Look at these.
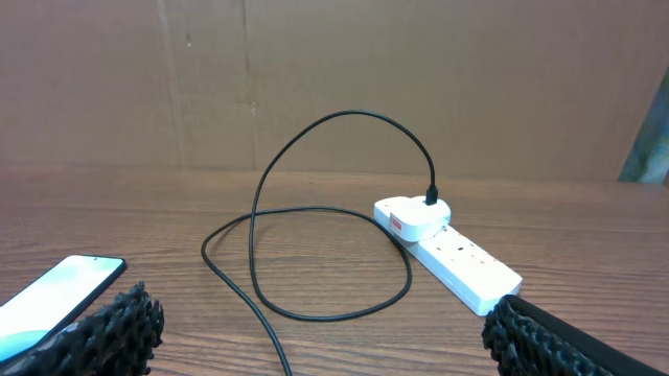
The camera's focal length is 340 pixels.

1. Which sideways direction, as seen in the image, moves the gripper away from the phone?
Right
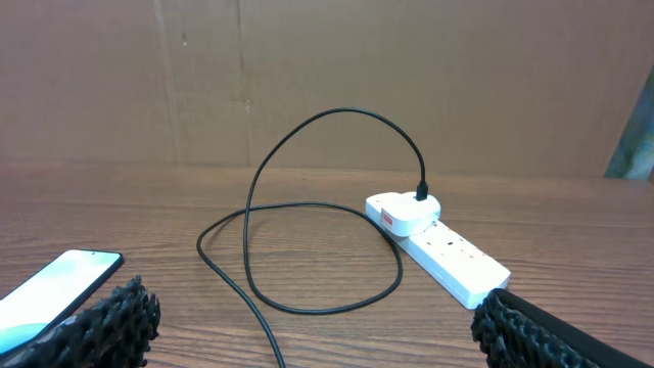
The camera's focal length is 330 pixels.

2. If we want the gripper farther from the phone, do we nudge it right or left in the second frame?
Right
